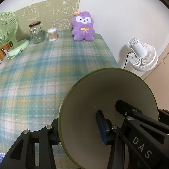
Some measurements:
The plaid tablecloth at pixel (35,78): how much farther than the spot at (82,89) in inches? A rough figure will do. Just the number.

7

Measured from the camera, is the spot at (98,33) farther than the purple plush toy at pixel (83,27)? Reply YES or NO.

YES

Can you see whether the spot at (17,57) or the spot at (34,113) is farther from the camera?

spot at (17,57)

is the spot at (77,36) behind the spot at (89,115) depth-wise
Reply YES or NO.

YES

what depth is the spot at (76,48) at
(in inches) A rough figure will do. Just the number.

15

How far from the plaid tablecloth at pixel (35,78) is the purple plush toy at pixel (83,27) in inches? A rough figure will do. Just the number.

14

